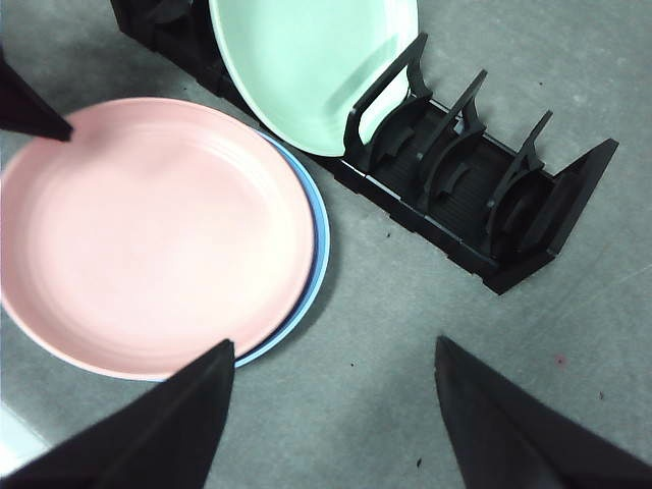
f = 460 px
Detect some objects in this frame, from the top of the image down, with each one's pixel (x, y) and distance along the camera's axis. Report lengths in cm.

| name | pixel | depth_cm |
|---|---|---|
| light green plate | [301, 66] | 35.3 |
| black dish rack | [494, 209] | 35.6 |
| blue plate | [322, 231] | 33.4 |

